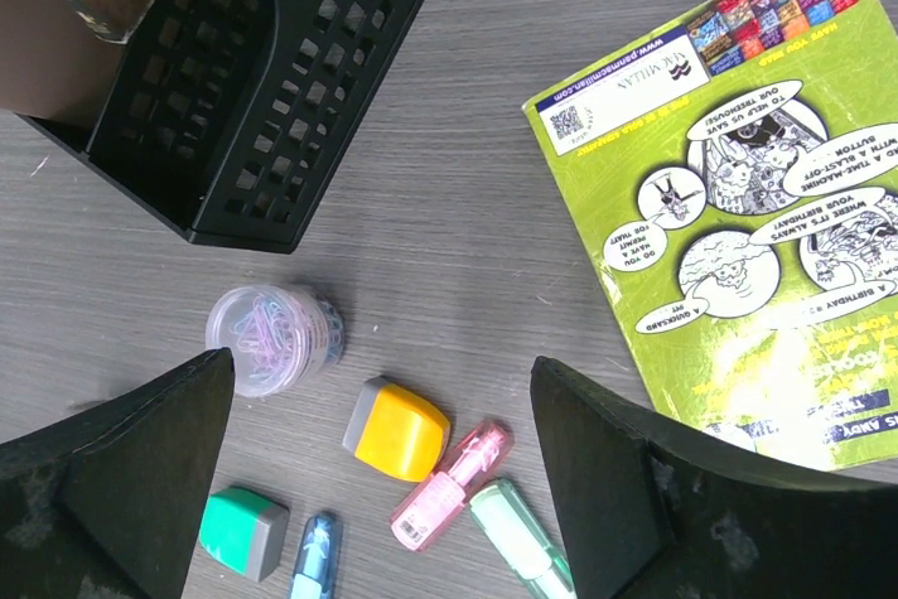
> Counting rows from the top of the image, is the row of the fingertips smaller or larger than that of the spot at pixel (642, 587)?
The row number is smaller for the fingertips.
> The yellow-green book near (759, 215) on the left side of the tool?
No
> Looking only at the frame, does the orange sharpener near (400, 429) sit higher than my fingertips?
No.
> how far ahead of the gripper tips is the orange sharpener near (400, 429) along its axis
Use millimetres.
About 51 millimetres along the axis.
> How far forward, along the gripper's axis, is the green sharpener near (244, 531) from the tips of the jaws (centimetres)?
2 centimetres from the fingertips.
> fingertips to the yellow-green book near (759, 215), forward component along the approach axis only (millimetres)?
89 millimetres ahead.
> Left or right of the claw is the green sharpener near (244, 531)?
Left, no doubt.
